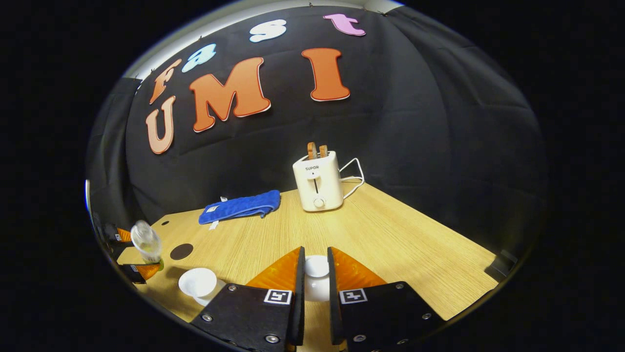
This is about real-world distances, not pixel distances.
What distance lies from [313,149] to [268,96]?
0.310 metres

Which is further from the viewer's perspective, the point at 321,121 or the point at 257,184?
the point at 257,184

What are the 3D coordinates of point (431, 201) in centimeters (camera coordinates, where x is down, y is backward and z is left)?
(10.4, -53.3, -51.6)

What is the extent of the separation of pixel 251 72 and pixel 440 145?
813mm

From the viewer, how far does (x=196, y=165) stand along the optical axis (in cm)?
57.0

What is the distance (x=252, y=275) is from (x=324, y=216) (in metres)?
0.257

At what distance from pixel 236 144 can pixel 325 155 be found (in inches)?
14.79

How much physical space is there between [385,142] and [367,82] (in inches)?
12.43

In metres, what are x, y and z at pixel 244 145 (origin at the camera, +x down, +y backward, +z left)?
(-0.158, -0.581, 0.280)

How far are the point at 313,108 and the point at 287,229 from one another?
502 millimetres

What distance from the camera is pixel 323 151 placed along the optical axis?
467mm

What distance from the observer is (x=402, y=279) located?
151 mm

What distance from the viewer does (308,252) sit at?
0.903ft

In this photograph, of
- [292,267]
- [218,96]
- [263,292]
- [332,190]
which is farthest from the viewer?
[218,96]

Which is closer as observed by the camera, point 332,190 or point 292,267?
point 292,267

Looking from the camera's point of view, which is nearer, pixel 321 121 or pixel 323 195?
pixel 323 195

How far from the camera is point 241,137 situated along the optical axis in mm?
565

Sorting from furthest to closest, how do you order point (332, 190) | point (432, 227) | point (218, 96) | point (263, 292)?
1. point (218, 96)
2. point (332, 190)
3. point (432, 227)
4. point (263, 292)

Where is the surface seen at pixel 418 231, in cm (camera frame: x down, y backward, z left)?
(11.5, -24.5, -21.0)

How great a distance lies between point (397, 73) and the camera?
445 millimetres

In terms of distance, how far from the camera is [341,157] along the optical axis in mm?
662

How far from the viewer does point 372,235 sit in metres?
0.281

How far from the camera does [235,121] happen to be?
0.533m
